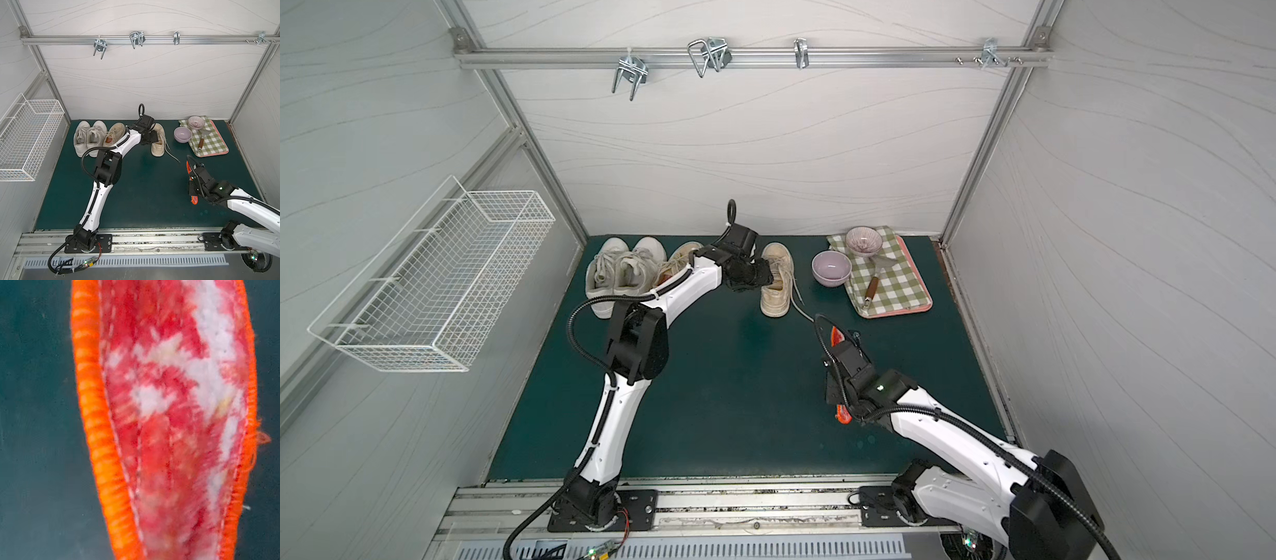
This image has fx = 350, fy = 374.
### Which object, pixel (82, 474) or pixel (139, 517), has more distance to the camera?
pixel (82, 474)

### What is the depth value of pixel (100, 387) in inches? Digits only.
3.5

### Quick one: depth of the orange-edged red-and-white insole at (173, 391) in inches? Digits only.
3.9

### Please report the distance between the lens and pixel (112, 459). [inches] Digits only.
3.2

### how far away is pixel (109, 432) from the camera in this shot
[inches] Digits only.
3.3

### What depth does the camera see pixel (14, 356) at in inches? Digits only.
8.0

